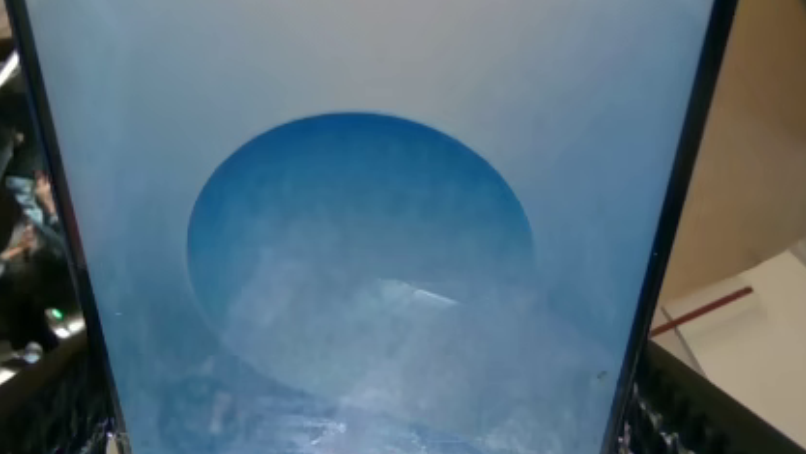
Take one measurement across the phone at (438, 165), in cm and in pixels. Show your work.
Actual span ≈ 7.6 cm
Edges: (51, 165), (690, 165)
Span in the image = 690 - 51 = 639 px
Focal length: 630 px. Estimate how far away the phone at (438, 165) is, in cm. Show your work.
Distance = focal length · actual span / span in the image = 630 · 7.6 / 639 = 7.5 cm
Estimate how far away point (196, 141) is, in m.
0.074
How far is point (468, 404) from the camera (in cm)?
8.9
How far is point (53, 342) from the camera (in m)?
0.437
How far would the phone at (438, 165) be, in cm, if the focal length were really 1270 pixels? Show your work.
Distance = focal length · actual span / span in the image = 1270 · 7.6 / 639 = 15.1 cm
